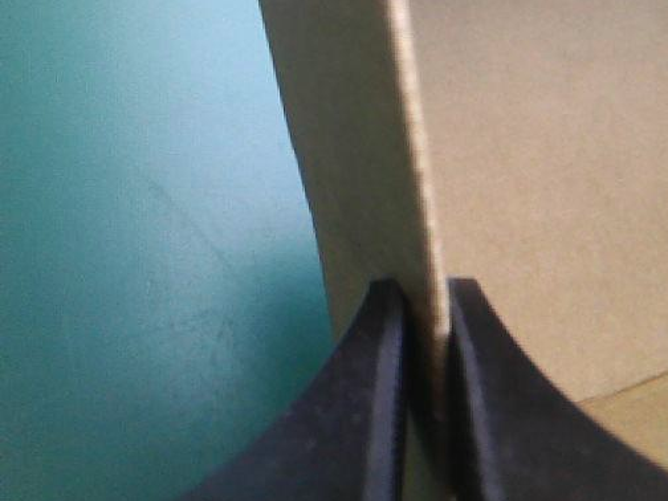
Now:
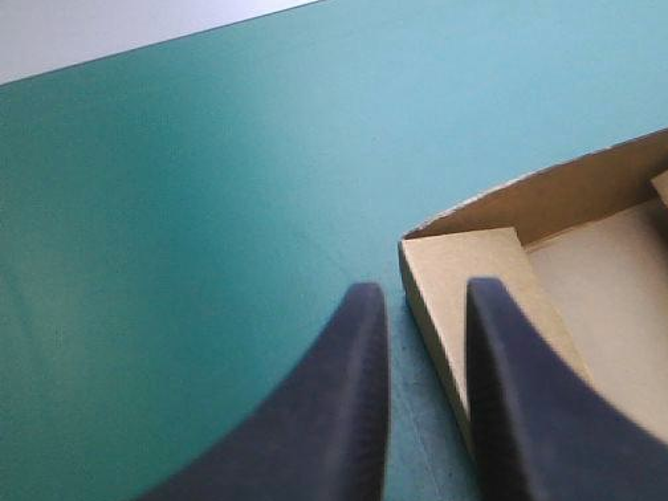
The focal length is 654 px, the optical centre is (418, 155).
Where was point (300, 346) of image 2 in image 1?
[114, 360]
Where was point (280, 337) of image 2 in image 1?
[83, 342]
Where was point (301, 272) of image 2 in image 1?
[132, 243]
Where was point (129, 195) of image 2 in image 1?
out of view
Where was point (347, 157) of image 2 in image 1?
[228, 78]
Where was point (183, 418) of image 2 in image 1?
out of view
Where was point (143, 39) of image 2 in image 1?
out of view
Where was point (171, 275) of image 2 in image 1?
out of view
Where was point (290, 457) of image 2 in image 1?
on the gripper
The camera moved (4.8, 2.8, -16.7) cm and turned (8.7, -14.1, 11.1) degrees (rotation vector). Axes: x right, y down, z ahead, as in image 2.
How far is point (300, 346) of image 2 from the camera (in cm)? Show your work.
Same point in image 1: (114, 360)
Lens distortion: small
Corrected for the turn = (114, 360) rotated by (-8.7, 14.1, -11.1) degrees = (332, 496)
Shift in y = 496 - 346 = 150 px
Pixels from centre = 496 - 155 = 341 px
Depth = (focal length · move down - pixels from centre · move ahead) / shift = (654 · 2.8 - 341 · (-16.7)) / 150 = (1831.2 - (-5694.7)) / 150 = 7525.9 / 150 = 50.2 cm
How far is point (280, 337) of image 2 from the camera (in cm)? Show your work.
Same point in image 1: (83, 342)
Lens distortion: small
Corrected for the turn = (83, 342) rotated by (-8.7, 14.1, -11.1) degrees = (302, 480)
Shift in y = 480 - 337 = 143 px
Pixels from centre = 480 - 155 = 325 px
Depth = (focal length · move down - pixels from centre · move ahead) / shift = (654 · 2.8 - 325 · (-16.7)) / 143 = (1831.2 - (-5427.5)) / 143 = 7258.7 / 143 = 50.8 cm
